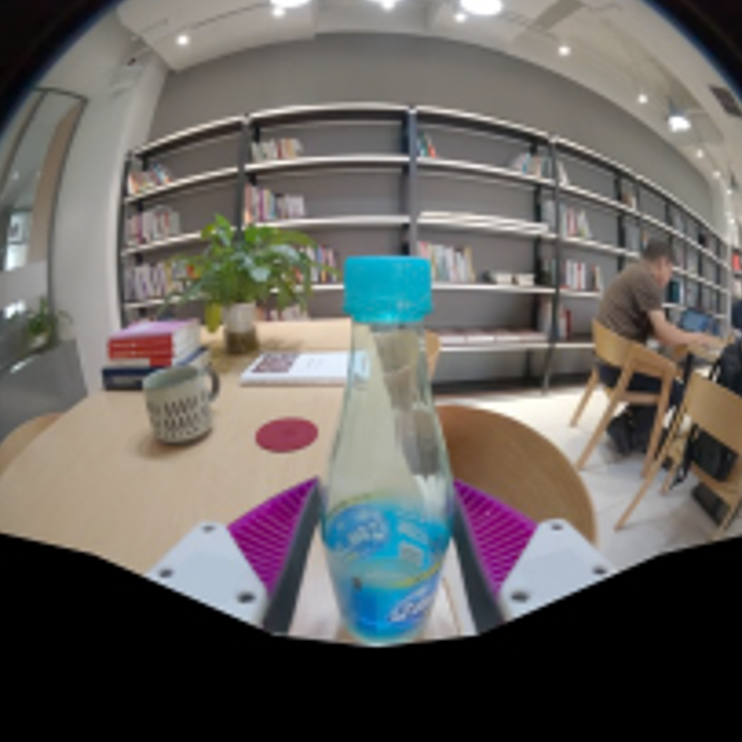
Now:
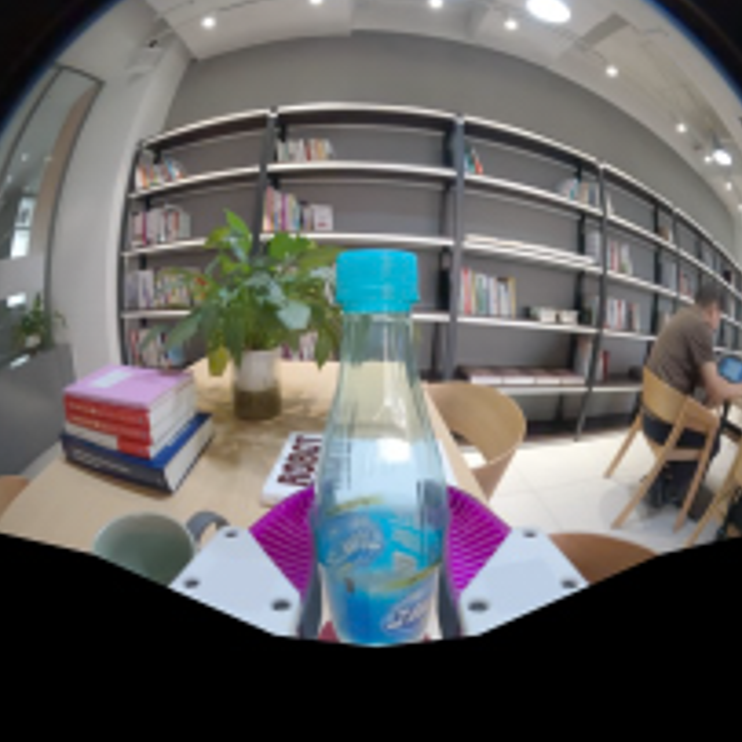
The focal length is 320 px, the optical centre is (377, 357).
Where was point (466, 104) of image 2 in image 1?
[422, 93]
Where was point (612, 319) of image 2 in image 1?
[572, 281]
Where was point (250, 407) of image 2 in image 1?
[236, 345]
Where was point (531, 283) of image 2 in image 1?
[488, 250]
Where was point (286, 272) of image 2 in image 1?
[259, 249]
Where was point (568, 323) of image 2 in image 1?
[525, 285]
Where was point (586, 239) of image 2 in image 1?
[542, 208]
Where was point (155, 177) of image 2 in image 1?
[145, 182]
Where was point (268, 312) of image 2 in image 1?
[245, 275]
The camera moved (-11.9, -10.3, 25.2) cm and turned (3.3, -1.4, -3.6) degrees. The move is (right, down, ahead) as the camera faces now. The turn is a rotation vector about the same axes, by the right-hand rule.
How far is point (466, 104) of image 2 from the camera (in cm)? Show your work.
Match in image 1: (422, 93)
Lens distortion: too large to triangulate
Estimated depth ≈ 164.6 cm
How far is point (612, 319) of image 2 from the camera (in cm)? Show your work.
Match in image 1: (572, 281)
Lens distortion: too large to triangulate
Estimated depth ≈ 189.3 cm
